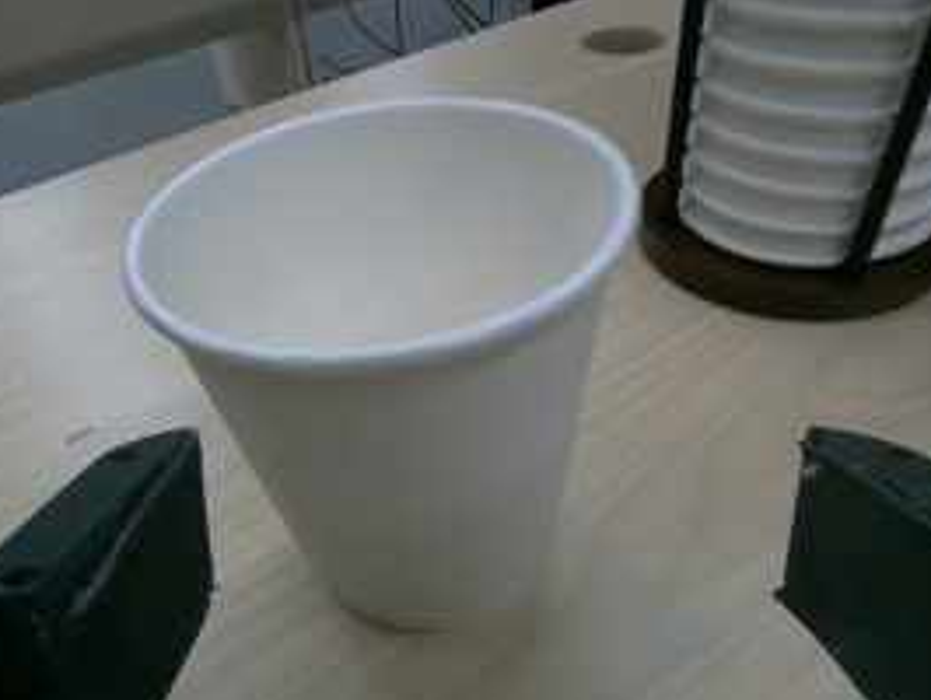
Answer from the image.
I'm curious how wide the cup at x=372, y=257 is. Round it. 8 cm.
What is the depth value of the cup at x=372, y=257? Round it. 18 cm.
